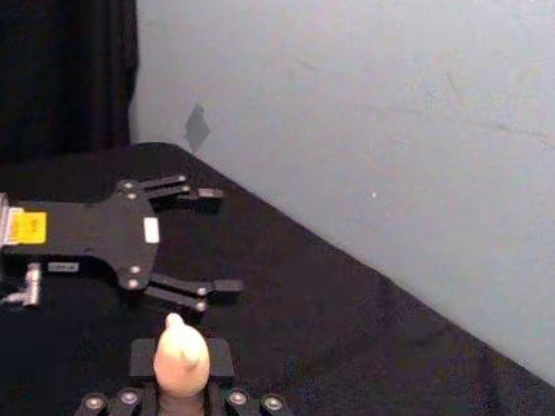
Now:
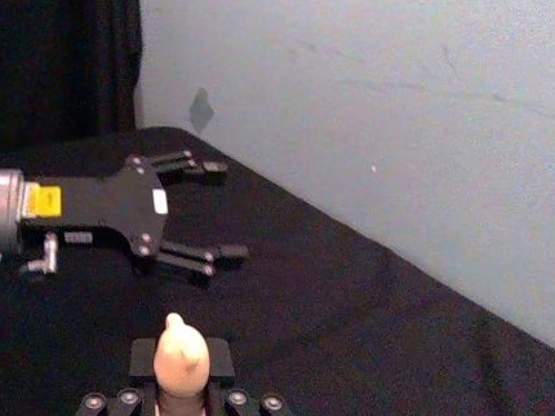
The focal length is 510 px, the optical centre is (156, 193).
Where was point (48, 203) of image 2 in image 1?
[32, 230]
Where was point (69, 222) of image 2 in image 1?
[53, 251]
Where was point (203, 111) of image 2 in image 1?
[199, 128]
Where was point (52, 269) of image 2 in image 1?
[33, 301]
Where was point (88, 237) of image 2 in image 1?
[73, 266]
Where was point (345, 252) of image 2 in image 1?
[341, 279]
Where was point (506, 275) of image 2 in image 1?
[508, 310]
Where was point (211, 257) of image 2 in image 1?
[203, 291]
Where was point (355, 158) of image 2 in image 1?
[353, 181]
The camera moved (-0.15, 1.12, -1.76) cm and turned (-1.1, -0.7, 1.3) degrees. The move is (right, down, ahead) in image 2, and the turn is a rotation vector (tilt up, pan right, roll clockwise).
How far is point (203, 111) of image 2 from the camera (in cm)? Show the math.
Match in image 1: (199, 128)
Lens distortion: small
With the camera's turn undone = (199, 128) rotated by (1.1, 0.7, -1.3) degrees = (204, 117)
Disparity in y = 117 - 111 = 6 px, too small to triangulate
Depth: about 79.5 cm
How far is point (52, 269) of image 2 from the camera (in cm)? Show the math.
Match in image 1: (33, 301)
Lens distortion: small
With the camera's turn undone = (33, 301) rotated by (1.1, 0.7, -1.3) degrees = (42, 293)
Disparity in y = 293 - 269 = 24 px
Pixels from centre = 293 - 193 = 100 px
Depth = (focal length * move down - pixels from centre * move ahead) / disparity = (510 * 1.12 - 100 * (-1.76)) / 24 = (571.2 - (-176)) / 24 = 747.2 / 24 = 31.1 cm
